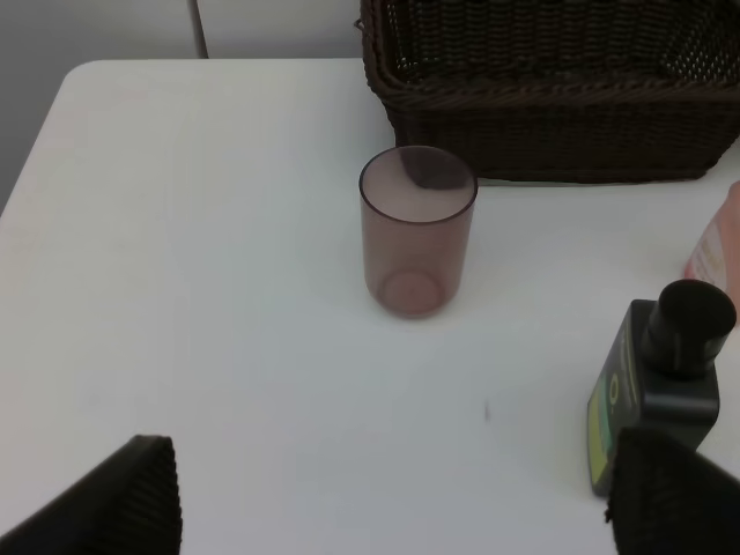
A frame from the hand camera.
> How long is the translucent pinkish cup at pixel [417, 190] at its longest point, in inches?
4.3 inches.
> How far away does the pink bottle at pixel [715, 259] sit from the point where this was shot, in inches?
17.4 inches.
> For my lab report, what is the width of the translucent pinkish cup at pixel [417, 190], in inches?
2.5 inches.
